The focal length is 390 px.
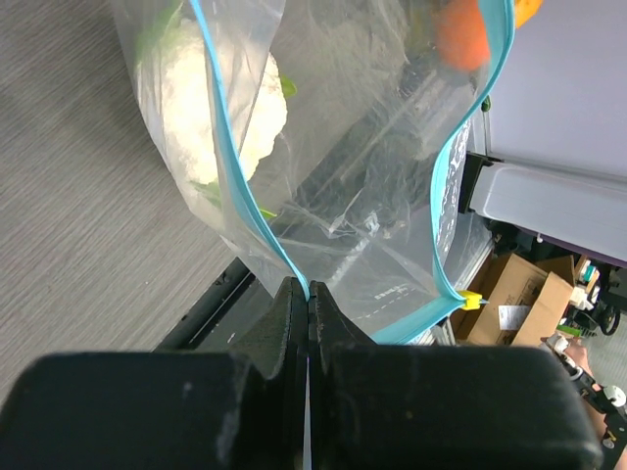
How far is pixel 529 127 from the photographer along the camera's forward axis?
67.8cm

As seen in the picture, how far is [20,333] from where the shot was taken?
273mm

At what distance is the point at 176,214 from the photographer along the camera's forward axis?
333 mm

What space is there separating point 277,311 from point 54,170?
0.765 feet

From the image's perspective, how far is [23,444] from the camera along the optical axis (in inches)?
1.15

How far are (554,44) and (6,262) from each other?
697mm

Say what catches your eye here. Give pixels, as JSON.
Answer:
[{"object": "zipper", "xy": [233, 166]}]

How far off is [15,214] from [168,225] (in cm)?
10.8

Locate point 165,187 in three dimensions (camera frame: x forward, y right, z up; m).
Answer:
(0.316, -0.123, 0.041)

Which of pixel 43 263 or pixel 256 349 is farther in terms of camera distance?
pixel 43 263

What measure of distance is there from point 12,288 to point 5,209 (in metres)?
0.057

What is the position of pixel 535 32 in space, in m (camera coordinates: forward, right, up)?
(0.558, 0.324, 0.300)

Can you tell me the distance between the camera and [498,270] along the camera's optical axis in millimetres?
1241

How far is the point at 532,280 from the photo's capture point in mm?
1211

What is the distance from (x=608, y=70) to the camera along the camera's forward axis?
1.740ft

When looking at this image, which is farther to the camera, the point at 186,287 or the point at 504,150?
the point at 504,150

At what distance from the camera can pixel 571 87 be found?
0.579m

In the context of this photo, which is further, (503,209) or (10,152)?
(503,209)
